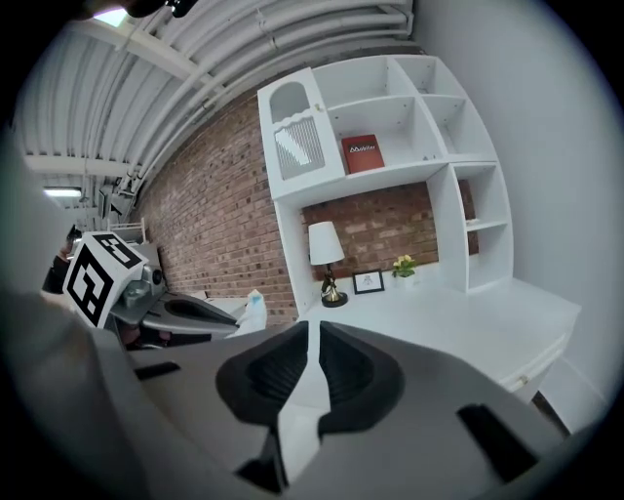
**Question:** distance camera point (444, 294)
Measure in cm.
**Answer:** 49 centimeters

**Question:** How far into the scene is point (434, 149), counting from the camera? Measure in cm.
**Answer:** 43 centimeters

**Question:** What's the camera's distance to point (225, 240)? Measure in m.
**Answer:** 1.11 meters

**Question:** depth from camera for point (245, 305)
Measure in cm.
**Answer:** 100 centimeters

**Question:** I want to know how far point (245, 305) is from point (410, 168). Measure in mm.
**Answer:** 1248 millimeters

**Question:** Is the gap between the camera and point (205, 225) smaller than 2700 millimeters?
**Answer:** Yes

